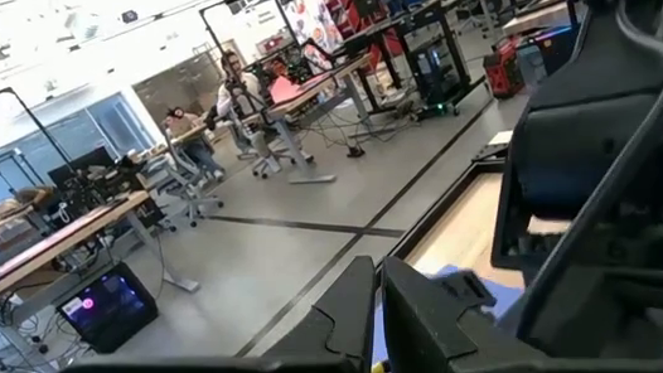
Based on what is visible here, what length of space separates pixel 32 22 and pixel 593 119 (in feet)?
18.077

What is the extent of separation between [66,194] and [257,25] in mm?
2938

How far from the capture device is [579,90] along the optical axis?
18.5 centimetres

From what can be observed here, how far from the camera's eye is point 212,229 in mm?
4249

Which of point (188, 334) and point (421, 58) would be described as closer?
point (188, 334)

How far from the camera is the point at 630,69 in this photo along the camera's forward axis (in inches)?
6.94

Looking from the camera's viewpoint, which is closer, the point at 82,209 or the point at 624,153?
the point at 624,153

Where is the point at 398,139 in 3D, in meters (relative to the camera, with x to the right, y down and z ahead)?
(0.685, -0.475, 4.158)

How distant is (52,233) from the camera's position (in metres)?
3.111

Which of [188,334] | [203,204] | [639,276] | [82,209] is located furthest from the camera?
[203,204]

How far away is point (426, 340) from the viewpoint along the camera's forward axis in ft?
0.218

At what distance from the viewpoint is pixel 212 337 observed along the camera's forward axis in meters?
2.467

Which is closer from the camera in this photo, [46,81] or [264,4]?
[46,81]

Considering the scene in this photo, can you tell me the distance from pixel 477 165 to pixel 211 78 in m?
4.991

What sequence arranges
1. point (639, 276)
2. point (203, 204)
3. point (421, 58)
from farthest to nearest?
1. point (203, 204)
2. point (421, 58)
3. point (639, 276)

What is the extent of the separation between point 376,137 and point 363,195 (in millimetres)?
1334

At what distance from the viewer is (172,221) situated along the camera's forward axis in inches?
189.32

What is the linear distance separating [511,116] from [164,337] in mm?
3156

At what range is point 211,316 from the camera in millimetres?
2693

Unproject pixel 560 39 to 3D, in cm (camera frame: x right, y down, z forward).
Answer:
(144.1, -92.3, 256.5)

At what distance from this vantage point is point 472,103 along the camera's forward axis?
4.135 m

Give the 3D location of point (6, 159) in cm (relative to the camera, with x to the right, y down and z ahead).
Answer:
(-304.3, -25.1, 386.0)

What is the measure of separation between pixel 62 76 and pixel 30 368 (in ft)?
9.922
